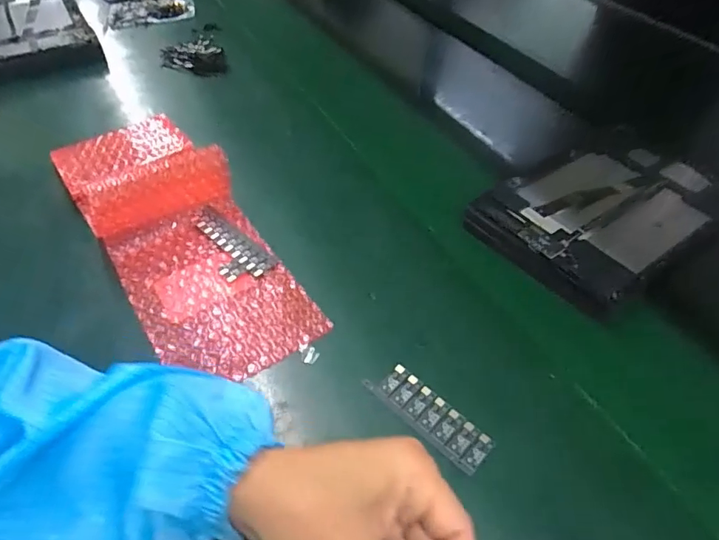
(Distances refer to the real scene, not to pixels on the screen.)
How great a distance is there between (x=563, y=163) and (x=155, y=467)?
0.47 metres

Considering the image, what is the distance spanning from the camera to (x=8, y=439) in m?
0.21

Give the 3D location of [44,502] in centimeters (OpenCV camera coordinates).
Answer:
(-14.1, 10.4, 21.7)

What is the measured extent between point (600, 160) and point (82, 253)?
511 mm

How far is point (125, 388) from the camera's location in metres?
0.23

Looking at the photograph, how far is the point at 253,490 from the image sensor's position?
0.666 feet

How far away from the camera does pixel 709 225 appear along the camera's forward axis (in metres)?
0.44

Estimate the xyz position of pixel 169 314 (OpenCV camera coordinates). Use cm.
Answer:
(-14.8, 3.4, 37.5)

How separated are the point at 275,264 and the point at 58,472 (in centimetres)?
22.2

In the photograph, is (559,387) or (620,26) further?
(620,26)

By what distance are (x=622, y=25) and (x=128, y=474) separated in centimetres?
103.9

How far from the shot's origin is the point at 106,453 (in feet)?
0.73

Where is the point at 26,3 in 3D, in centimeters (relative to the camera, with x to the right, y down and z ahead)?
(-50.7, -40.5, 72.8)

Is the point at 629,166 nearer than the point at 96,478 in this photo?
No

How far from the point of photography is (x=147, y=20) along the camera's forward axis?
29.32 inches

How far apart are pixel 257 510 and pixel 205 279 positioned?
0.23 m

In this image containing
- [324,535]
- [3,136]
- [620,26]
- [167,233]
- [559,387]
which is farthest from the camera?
[620,26]

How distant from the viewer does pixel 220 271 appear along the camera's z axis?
1.313 ft

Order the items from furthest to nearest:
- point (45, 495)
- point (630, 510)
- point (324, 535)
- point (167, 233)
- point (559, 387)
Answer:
point (167, 233) → point (559, 387) → point (630, 510) → point (45, 495) → point (324, 535)

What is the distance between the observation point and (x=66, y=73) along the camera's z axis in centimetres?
63.0

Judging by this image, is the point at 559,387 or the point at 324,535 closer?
the point at 324,535

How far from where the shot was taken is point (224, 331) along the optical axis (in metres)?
0.37

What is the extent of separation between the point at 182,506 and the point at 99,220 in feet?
0.90
